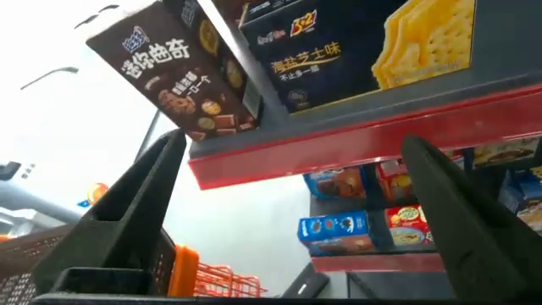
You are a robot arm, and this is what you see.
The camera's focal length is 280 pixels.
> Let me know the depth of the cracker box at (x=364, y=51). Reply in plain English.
The estimated depth of the cracker box at (x=364, y=51) from the camera is 15.9 centimetres.
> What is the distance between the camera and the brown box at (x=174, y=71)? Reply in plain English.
In camera coordinates, the brown box at (x=174, y=71) has a depth of 17.2 centimetres.
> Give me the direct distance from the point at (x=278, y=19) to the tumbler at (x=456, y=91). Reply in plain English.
This photo doesn't show any tumbler.
